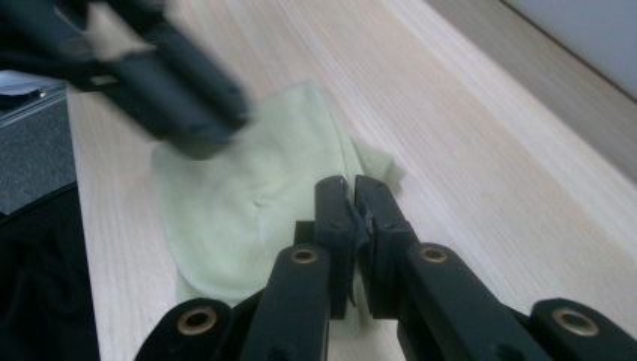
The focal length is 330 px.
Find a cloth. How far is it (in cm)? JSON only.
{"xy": [248, 188], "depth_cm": 13.8}
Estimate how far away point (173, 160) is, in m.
0.16
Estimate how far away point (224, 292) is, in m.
0.12
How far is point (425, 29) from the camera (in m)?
0.18
